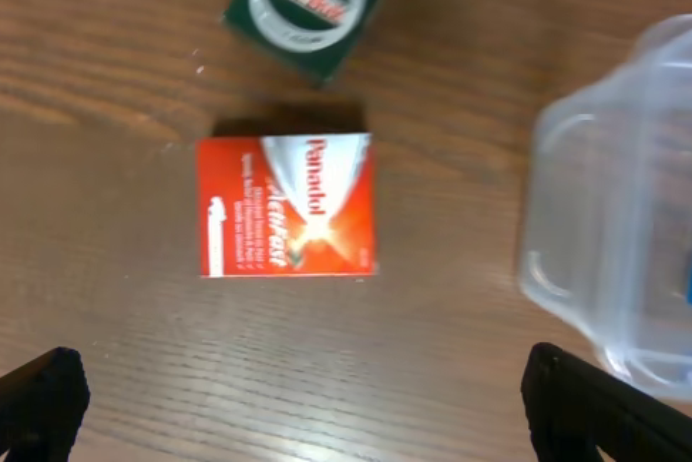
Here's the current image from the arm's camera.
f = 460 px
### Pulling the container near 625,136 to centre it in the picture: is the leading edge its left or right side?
left

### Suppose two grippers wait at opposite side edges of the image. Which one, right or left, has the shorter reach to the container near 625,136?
right

